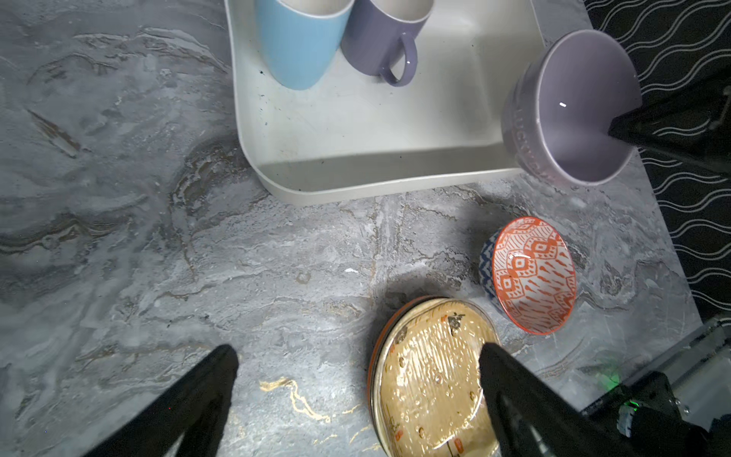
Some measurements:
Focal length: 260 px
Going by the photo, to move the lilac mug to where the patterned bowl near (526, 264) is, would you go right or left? right
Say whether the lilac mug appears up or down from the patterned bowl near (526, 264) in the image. up
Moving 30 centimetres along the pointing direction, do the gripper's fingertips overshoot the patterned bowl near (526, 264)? yes
